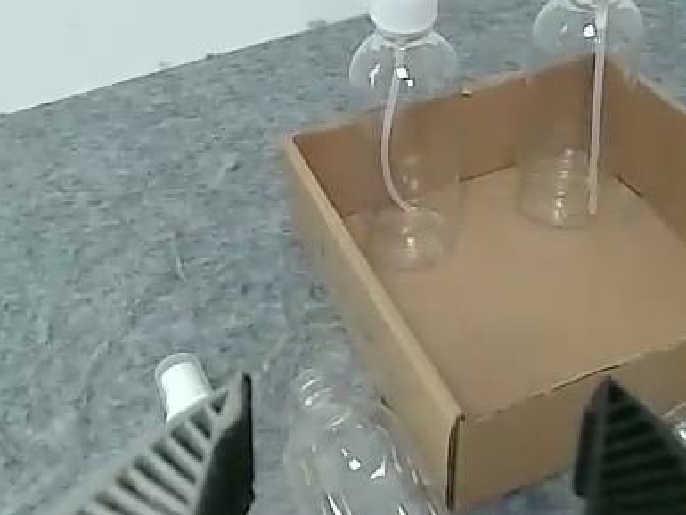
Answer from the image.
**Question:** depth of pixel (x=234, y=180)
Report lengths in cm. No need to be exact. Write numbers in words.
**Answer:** forty-six centimetres

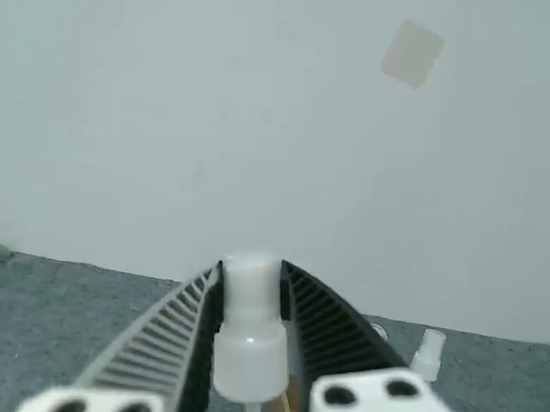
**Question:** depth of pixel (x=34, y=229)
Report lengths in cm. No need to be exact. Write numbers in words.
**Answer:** forty-nine centimetres

